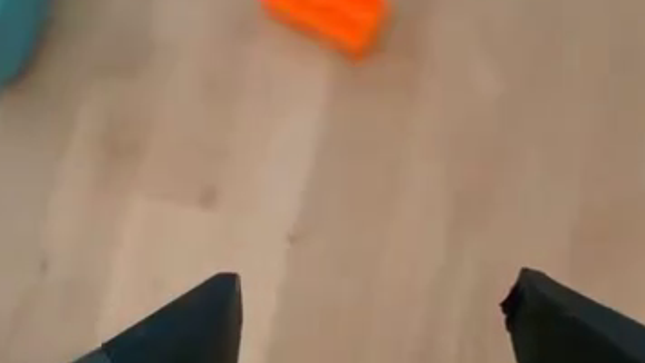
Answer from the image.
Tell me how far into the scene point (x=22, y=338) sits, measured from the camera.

That's 31 cm.

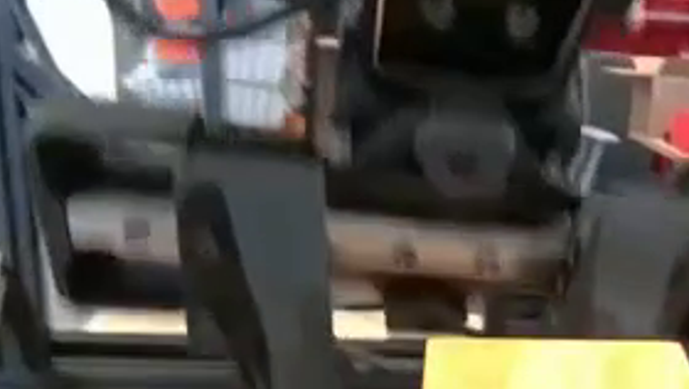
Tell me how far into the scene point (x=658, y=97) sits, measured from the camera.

That's 265 cm.

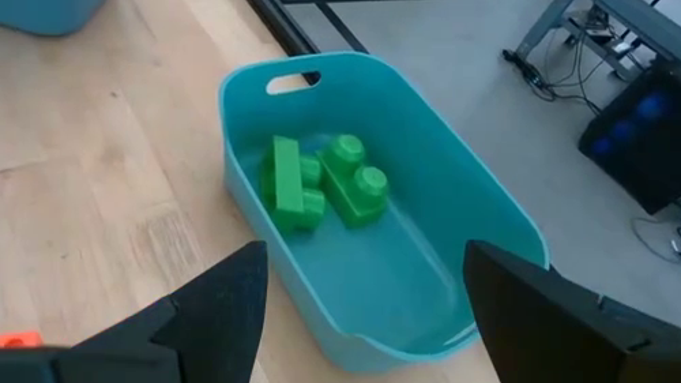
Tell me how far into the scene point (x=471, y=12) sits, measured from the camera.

That's 256 cm.

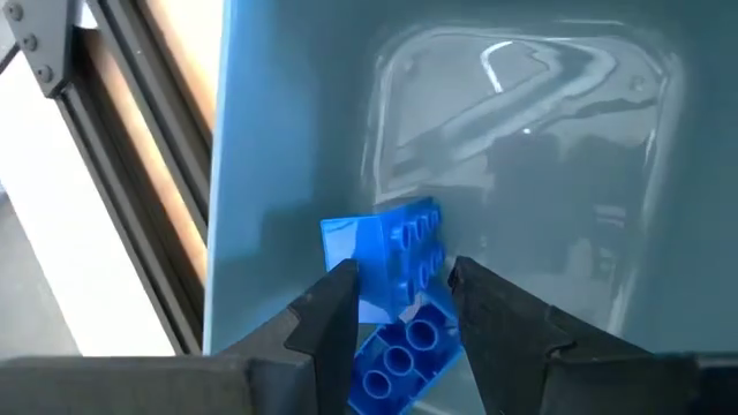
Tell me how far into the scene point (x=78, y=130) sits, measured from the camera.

That's 21 cm.

